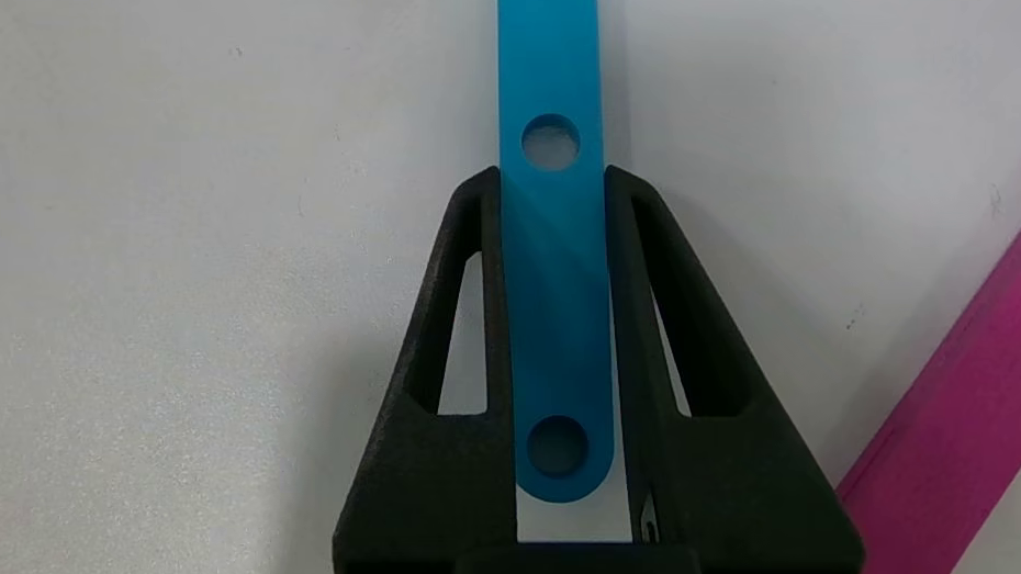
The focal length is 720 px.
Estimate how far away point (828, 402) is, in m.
0.112
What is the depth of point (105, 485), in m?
0.107
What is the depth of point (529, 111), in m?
0.113
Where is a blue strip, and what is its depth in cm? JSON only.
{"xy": [551, 45], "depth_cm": 11.4}
